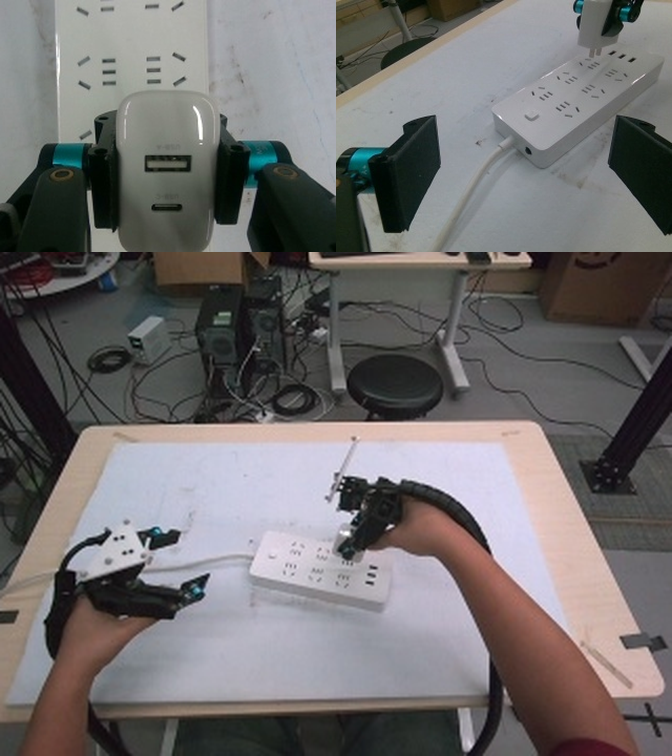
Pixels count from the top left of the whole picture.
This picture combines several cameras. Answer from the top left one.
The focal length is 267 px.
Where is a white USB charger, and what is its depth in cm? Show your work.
Position in the image: (168, 175)
Edges: (120, 173), (215, 173)
Span in pixels = 215 − 120 = 95 px
Real span ≈ 3.3 cm
Depth = focal length × real span ÷ span in pixels = 267 × 3.3 ÷ 95 = 9.3 cm
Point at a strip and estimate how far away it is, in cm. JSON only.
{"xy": [131, 50], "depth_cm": 14.8}
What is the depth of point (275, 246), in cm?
6.5
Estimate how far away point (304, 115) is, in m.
0.172
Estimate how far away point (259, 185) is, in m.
0.076
